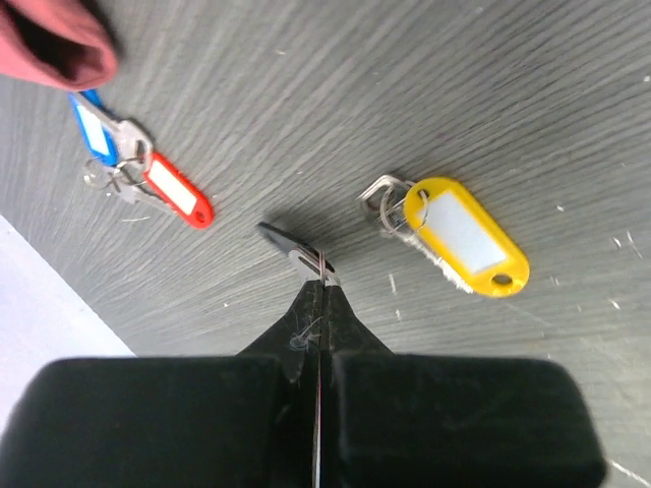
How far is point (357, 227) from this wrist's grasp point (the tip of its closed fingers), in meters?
0.028

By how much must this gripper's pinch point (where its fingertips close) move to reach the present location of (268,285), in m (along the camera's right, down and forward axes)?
(-0.029, 0.004, 0.063)

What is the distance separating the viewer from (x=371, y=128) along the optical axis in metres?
0.125

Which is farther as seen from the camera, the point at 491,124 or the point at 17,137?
the point at 17,137

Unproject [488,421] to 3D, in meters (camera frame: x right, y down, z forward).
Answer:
(0.013, 0.014, 0.031)

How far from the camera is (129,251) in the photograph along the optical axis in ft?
0.944

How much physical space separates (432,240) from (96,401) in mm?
115

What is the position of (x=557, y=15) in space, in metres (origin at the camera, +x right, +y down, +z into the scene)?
(0.050, -0.050, 0.085)

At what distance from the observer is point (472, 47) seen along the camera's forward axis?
9.7cm

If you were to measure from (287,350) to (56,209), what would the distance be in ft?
1.047

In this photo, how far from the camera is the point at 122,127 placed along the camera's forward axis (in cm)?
19.2

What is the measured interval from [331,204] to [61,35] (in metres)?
0.121

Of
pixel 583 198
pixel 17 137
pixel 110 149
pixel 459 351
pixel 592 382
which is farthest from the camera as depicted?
pixel 17 137

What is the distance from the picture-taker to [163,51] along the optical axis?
15.3 centimetres

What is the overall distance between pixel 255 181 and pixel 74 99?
0.366 ft

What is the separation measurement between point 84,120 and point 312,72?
147mm

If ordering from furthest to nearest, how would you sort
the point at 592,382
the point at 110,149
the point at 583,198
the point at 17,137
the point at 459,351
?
the point at 17,137
the point at 110,149
the point at 459,351
the point at 592,382
the point at 583,198

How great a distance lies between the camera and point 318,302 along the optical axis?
11.9cm

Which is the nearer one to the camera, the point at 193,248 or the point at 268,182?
the point at 268,182

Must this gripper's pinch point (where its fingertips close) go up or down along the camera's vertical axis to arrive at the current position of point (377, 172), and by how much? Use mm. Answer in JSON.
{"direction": "up", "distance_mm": 41}

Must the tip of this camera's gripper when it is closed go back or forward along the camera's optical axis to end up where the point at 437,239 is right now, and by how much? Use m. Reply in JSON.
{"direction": "back", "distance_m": 0.019}

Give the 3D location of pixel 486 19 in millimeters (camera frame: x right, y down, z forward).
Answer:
(38, -53, 92)

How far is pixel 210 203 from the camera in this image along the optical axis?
19.6 cm

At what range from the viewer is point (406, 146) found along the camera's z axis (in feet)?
0.401

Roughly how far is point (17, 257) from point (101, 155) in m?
0.339

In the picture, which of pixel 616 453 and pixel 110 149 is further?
pixel 110 149

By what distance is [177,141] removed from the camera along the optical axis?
0.595 ft
